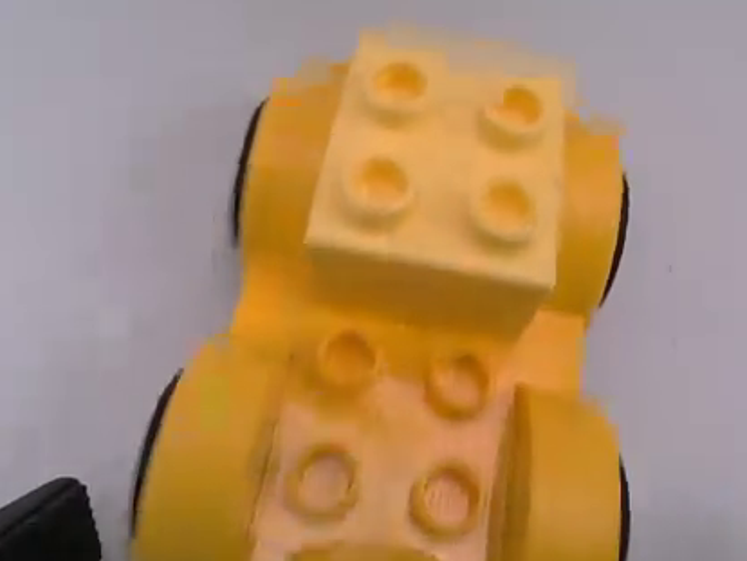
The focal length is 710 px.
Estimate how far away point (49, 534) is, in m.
0.084
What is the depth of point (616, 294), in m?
0.133
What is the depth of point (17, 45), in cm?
14.2
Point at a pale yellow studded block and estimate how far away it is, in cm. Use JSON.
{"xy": [435, 213], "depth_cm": 9.1}
